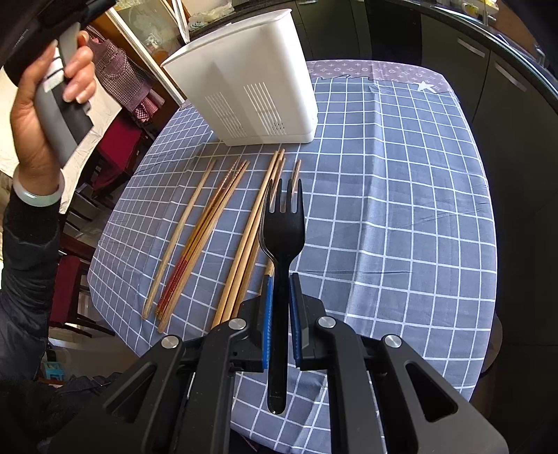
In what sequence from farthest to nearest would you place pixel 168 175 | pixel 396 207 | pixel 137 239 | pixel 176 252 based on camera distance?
1. pixel 168 175
2. pixel 137 239
3. pixel 176 252
4. pixel 396 207

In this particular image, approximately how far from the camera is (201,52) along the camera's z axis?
13.9 centimetres

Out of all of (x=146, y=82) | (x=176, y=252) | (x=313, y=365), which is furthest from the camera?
(x=146, y=82)

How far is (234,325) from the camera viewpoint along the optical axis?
0.08 m

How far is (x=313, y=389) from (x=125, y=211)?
0.40 m

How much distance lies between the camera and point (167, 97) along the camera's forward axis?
3.313 ft

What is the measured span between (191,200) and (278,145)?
13.3 cm

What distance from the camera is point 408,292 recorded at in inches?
5.90

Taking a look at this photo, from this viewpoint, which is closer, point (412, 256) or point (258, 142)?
point (412, 256)

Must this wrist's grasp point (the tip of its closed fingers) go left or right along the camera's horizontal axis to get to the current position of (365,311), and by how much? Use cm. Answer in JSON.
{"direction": "right", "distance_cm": 7.1}

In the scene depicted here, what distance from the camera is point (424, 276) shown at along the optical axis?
0.491ft

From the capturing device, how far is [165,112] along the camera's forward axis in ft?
3.68

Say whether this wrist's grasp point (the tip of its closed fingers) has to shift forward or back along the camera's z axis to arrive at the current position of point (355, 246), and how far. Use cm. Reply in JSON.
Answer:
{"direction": "forward", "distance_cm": 5.0}

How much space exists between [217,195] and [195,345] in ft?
0.68

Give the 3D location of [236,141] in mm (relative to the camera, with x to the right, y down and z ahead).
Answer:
(-55, -121, 272)

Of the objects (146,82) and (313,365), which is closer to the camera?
(313,365)

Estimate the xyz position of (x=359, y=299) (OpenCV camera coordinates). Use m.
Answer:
(0.068, 0.057, 0.162)

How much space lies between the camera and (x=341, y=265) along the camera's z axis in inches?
7.01

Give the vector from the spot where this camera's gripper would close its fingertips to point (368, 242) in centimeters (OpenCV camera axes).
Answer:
(8.0, -2.6, 4.8)

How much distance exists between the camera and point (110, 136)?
898mm

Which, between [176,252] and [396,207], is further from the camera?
[176,252]

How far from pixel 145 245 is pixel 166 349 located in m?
0.26

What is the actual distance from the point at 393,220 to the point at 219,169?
222 mm

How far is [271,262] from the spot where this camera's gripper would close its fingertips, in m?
0.07

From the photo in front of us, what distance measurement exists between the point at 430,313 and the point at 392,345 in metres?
0.12

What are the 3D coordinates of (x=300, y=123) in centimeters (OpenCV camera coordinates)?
(2.6, -11.6, 21.4)

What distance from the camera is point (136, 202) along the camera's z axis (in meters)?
0.32
